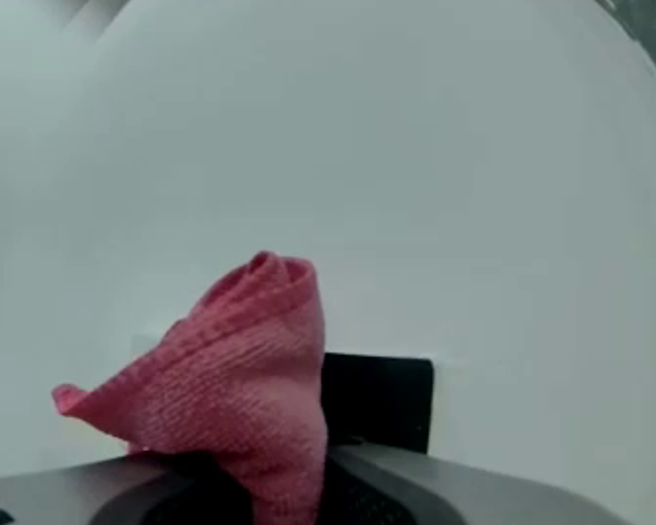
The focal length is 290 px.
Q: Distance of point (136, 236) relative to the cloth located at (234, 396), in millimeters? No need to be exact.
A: Approx. 165 mm
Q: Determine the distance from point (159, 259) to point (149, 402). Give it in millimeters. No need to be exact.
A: Approx. 113 mm
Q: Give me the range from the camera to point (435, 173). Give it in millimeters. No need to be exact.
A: Approx. 98 mm
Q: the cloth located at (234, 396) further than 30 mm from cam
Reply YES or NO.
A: YES
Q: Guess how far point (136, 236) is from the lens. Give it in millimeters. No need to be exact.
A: Approx. 178 mm
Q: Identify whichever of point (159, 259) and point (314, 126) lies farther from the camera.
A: Point (159, 259)
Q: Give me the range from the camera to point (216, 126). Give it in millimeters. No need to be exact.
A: Approx. 170 mm
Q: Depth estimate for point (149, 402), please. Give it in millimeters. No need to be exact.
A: Approx. 62 mm
